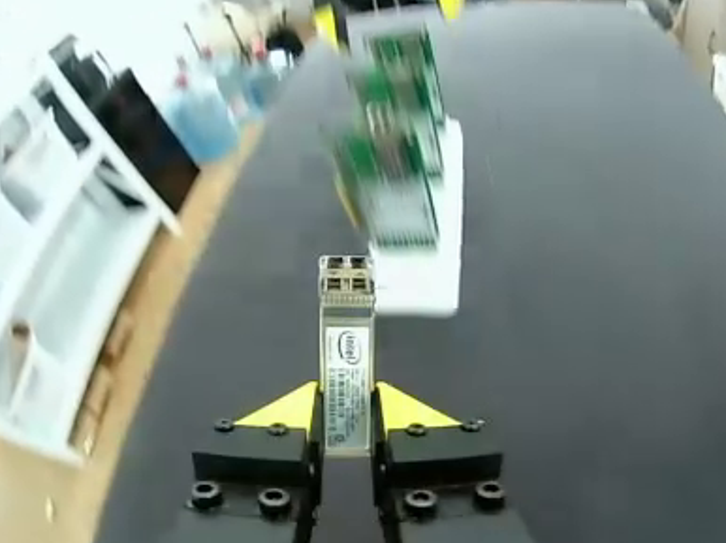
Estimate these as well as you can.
> Tell me the distance from the viewpoint to the white label. Roughly is fine.
10 centimetres
> What's the depth to the slim silver metal optical module? Roughly is fine.
10 centimetres
